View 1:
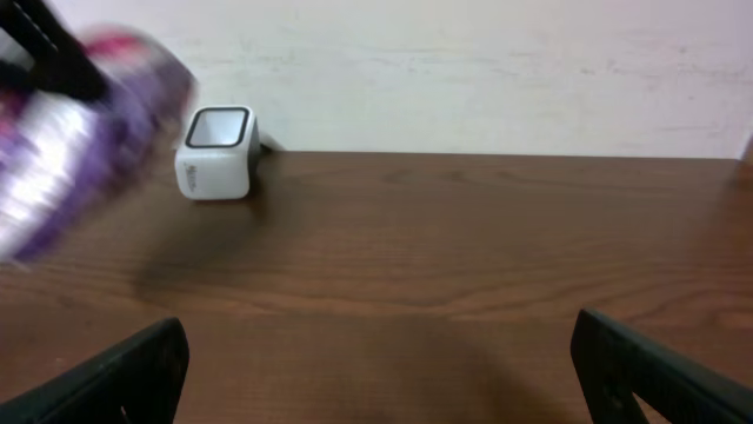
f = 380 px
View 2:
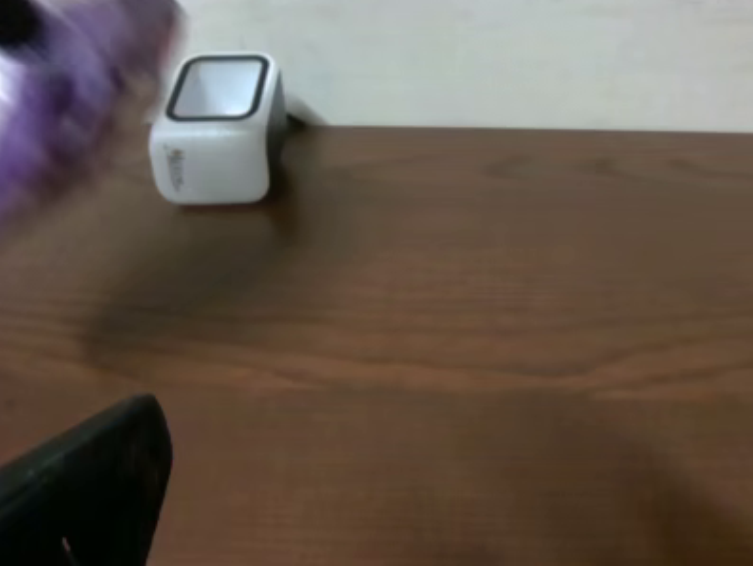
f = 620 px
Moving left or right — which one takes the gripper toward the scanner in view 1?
left

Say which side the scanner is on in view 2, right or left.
left

